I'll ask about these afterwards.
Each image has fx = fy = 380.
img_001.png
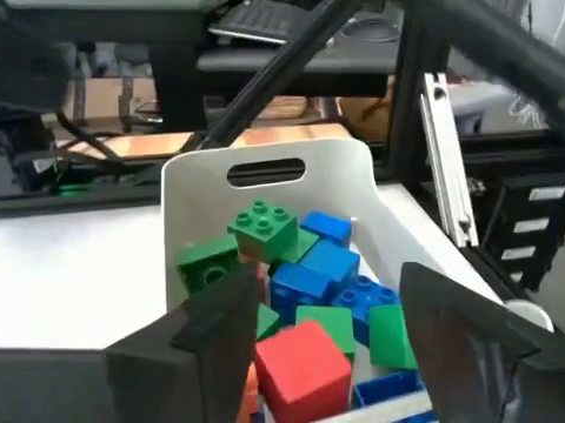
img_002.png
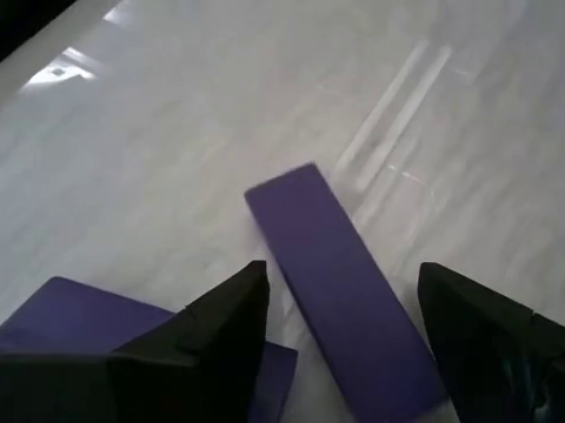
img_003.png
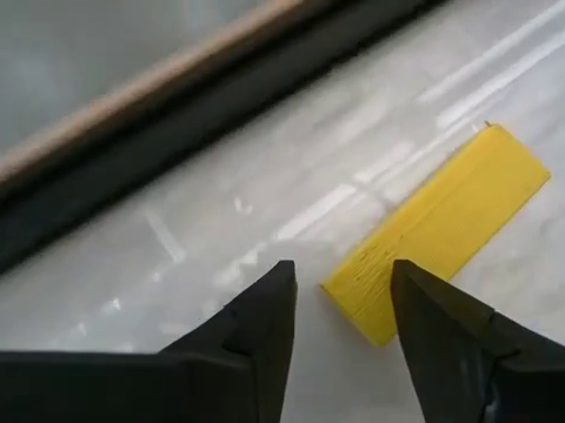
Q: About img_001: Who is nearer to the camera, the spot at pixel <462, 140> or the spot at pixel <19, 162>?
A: the spot at pixel <19, 162>
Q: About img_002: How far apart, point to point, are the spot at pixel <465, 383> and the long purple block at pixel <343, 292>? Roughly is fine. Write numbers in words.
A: four centimetres
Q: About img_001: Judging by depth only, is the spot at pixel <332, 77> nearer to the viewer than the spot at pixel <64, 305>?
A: no
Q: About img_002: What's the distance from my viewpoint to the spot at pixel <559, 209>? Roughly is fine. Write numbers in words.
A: twelve centimetres
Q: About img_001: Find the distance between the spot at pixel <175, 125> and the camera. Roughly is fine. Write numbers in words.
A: sixty-eight centimetres
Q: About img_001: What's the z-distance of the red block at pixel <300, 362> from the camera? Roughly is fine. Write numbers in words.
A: sixteen centimetres
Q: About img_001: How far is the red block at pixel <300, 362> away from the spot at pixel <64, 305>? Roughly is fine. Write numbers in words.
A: nineteen centimetres
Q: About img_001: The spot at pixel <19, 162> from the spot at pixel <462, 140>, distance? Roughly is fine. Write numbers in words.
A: forty-four centimetres
